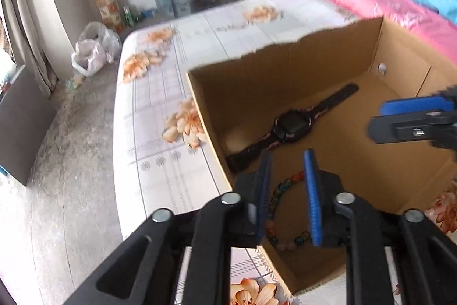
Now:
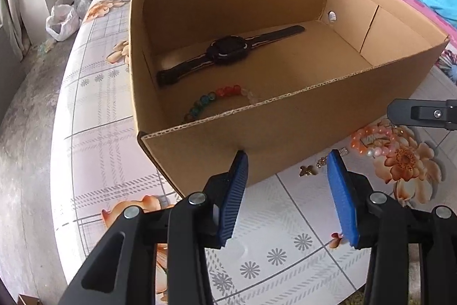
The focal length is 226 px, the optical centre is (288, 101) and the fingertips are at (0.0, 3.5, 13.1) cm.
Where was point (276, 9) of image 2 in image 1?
[331, 72]
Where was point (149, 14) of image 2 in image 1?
[210, 100]
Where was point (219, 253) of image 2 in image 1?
out of view
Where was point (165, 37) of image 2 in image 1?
[226, 116]
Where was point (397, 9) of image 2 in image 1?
[450, 72]
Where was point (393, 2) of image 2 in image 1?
[446, 66]
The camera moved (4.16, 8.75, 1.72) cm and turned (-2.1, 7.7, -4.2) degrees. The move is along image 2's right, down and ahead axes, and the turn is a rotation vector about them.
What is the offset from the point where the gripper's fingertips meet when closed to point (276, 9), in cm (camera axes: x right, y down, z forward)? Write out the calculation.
In image 1: (331, 72)
Lens distortion: too large to triangulate
Depth ≈ 33.1 cm
Right of the camera ≈ -1.7 cm
Down from the camera ≈ -14.3 cm
From the fingertips = (right, down, depth) − fingertips = (-1.7, -14.3, 33.1) − (0.0, 3.5, 13.1) = (-1.7, -17.8, 20.0) cm
If I closed now, would that point be between the fingertips? no
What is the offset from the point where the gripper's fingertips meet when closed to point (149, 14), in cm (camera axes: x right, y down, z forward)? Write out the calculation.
In image 1: (210, 100)
Lens distortion: too large to triangulate
Depth ≈ 22.0 cm
Right of the camera ≈ -16.7 cm
Down from the camera ≈ -10.5 cm
From the fingertips = (right, down, depth) − fingertips = (-16.7, -10.5, 22.0) − (0.0, 3.5, 13.1) = (-16.7, -14.0, 8.9) cm
If I closed now, would that point be between the fingertips? no
